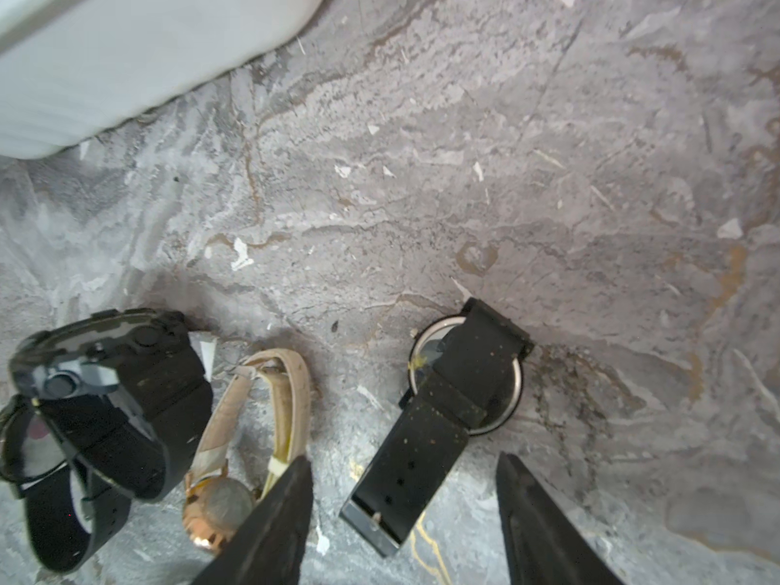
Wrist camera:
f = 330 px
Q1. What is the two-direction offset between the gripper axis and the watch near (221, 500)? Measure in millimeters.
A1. 79 left, 47 down

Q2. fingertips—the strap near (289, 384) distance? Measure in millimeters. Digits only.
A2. 67

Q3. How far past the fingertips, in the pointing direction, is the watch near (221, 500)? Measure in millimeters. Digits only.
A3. 22

